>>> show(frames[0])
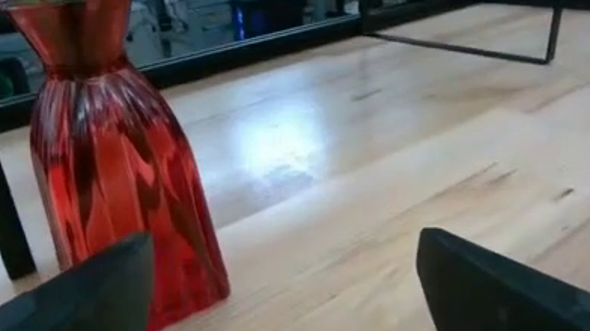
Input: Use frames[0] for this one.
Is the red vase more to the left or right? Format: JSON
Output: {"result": "left"}
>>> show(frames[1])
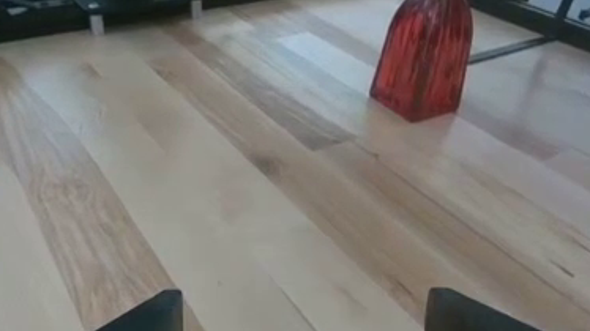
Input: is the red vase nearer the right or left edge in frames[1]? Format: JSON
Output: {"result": "right"}
